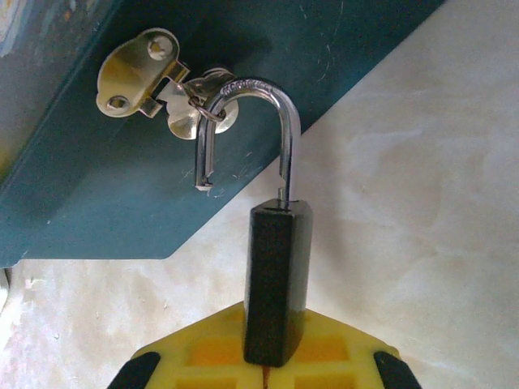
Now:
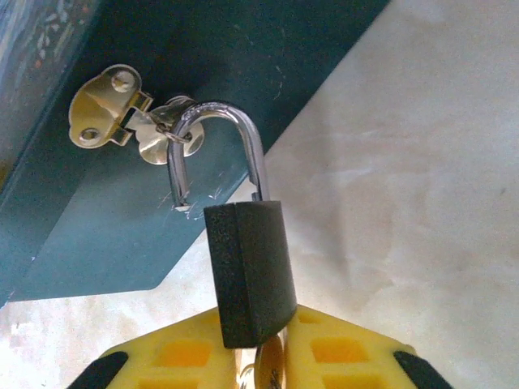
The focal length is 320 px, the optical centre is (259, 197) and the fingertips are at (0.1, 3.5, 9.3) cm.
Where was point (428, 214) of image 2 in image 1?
[484, 180]
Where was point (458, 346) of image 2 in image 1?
[509, 321]
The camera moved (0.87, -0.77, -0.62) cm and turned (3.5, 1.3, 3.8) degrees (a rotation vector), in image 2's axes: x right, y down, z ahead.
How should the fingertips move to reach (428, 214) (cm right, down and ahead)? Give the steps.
Same point in image 1: (484, 180)
Lens distortion: small
Corrected for the turn = (484, 180) rotated by (-3.5, -1.3, -3.8) degrees = (472, 185)
Parallax in x = 472 - 428 = 44 px
Pixels from centre = 472 - 259 = 213 px
Depth = (focal length · move right - pixels from centre · move ahead) / parallax = (320 · 0.87 - 213 · (-0.62)) / 44 = (278.4 - (-132.06)) / 44 = 410.46 / 44 = 9.3 cm
Right of the camera = (x - centre x) · depth / focal length = (428 - 259) · 9.3 / 320 = 4.9 cm
Down from the camera = (y - centre y) · depth / focal length = (214 - 197) · 9.3 / 320 = 0.5 cm
From the fingertips = (right, down, depth) - fingertips = (4.9, 0.5, 9.3) - (0.1, 3.5, 9.3) = (4.8, -3.0, 0.0) cm
Would the fingertips close on that exact spot? no
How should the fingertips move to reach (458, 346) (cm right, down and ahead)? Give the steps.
Same point in image 1: (509, 321)
Lens distortion: small
Corrected for the turn = (509, 321) rotated by (-3.5, -1.3, -3.8) degrees = (512, 325)
Parallax in x = 512 - 458 = 54 px
Pixels from centre = 512 - 259 = 253 px
Depth = (focal length · move right - pixels from centre · move ahead) / parallax = (320 · 0.87 - 253 · (-0.62)) / 54 = (278.4 - (-156.86)) / 54 = 435.26 / 54 = 8.1 cm
Right of the camera = (x - centre x) · depth / focal length = (458 - 259) · 8.1 / 320 = 5.0 cm
Down from the camera = (y - centre y) · depth / focal length = (346 - 197) · 8.1 / 320 = 3.8 cm
From the fingertips = (right, down, depth) - fingertips = (5.0, 3.8, 8.1) - (0.1, 3.5, 9.3) = (4.9, 0.3, -1.2) cm
Would the fingertips close on that exact spot? no
